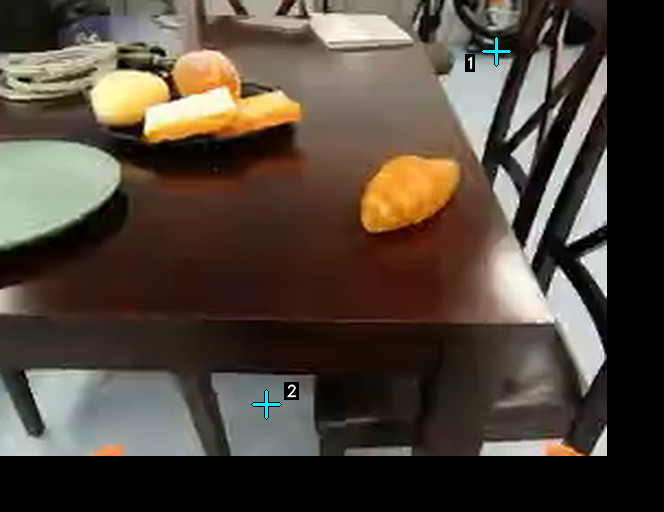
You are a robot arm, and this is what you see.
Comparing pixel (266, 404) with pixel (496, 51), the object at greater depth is pixel (496, 51).
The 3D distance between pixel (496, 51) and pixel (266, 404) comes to 4.12 meters.
